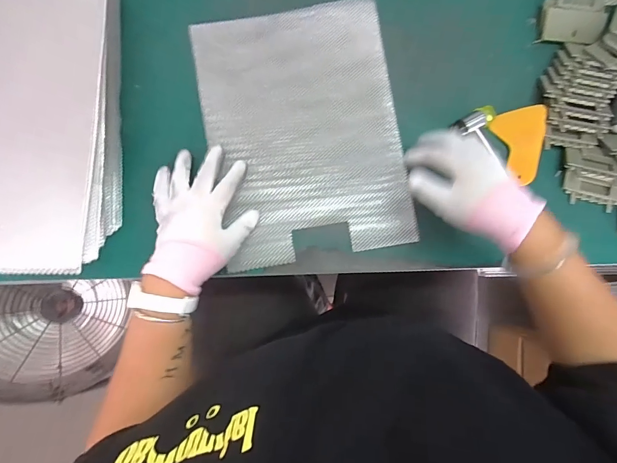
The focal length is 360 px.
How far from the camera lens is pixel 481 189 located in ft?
1.150

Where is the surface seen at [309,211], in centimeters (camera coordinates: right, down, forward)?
(0.3, -2.7, 47.1)

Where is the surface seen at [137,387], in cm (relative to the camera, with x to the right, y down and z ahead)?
(-17.4, 16.0, 38.5)

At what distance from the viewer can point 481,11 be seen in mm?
470

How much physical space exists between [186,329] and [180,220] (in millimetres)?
125

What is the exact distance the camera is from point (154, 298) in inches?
15.30

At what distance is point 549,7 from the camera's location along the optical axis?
45.4 centimetres

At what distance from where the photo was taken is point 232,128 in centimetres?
47.6

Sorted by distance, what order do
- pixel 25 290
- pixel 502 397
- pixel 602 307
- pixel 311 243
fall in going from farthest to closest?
1. pixel 25 290
2. pixel 311 243
3. pixel 602 307
4. pixel 502 397

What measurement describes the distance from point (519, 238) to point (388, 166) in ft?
0.632

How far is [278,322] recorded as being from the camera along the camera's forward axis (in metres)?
0.658

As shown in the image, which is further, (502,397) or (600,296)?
(600,296)

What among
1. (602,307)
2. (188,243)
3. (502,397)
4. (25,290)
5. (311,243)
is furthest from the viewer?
(25,290)

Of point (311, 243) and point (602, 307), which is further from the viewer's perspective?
point (311, 243)

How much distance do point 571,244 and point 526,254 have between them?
0.144ft

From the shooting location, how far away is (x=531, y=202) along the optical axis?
13.34 inches

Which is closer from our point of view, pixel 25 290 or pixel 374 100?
pixel 374 100

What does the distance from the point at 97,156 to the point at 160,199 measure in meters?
0.079

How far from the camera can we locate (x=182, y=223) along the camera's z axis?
430 millimetres

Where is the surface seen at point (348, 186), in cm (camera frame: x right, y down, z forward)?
(5.4, -6.0, 46.9)

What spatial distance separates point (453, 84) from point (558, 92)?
0.440 feet

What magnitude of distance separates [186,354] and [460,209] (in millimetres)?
340

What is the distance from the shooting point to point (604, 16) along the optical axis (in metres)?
0.449
